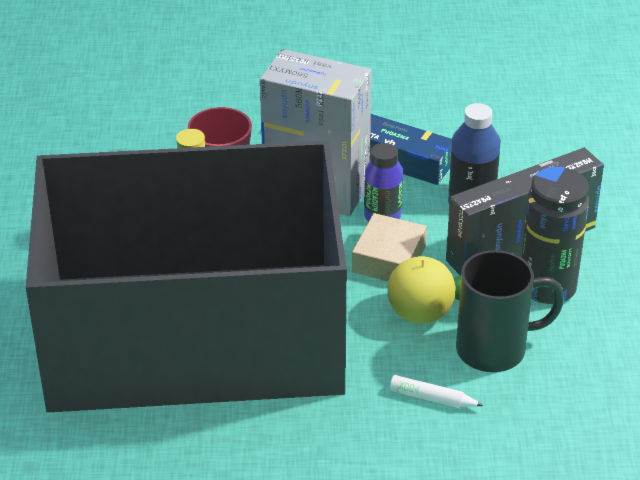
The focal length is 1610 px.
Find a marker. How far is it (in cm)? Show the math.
Pixel: (432, 392)
Endpoints: (391, 382), (482, 405)
Span in the image = sqrt((482 - 391)^2 + (405 - 382)^2) = 94 px
Actual span: about 9.4 cm
Distance = focal length * actual span / span in the image = 1610 * 9.4 / 94 = 161.0 cm
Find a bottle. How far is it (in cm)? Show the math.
Pixel: (474, 151)
Endpoints: (473, 187), (478, 104)
Span in the image = sqrt((478 - 473)^2 + (187 - 104)^2) = 83 px
Actual span: about 9.5 cm
Distance = focal length * actual span / span in the image = 1610 * 9.5 / 83 = 184.3 cm
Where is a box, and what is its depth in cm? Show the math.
Pixel: (321, 114)
Endpoints: (261, 131), (369, 134)
Span in the image = sqrt((369 - 261)^2 + (134 - 131)^2) = 108 px
Actual span: about 12.1 cm
Distance = focal length * actual span / span in the image = 1610 * 12.1 / 108 = 180.4 cm
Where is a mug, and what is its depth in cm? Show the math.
Pixel: (499, 319)
Endpoints: (506, 370), (514, 254)
Span in the image = sqrt((514 - 506)^2 + (370 - 254)^2) = 116 px
Actual span: about 12.0 cm
Distance = focal length * actual span / span in the image = 1610 * 12.0 / 116 = 166.6 cm
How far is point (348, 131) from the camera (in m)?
1.762
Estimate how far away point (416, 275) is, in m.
1.670
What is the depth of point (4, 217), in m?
1.841
